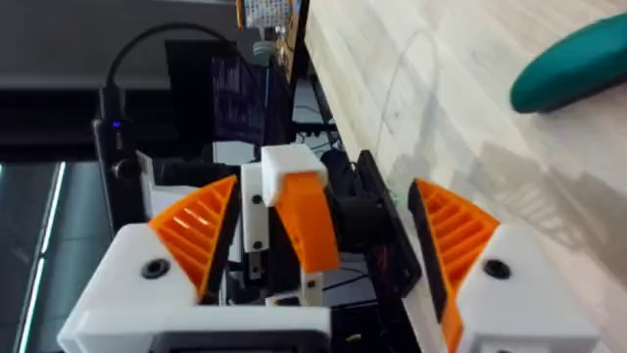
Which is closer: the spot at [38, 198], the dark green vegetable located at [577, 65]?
dark green vegetable located at [577, 65]
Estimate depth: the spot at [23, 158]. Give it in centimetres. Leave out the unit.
266.6
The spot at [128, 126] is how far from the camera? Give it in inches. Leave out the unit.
12.0
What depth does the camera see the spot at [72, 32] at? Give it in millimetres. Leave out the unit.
2732
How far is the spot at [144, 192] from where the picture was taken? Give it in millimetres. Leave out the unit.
315
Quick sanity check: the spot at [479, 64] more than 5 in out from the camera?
Yes.
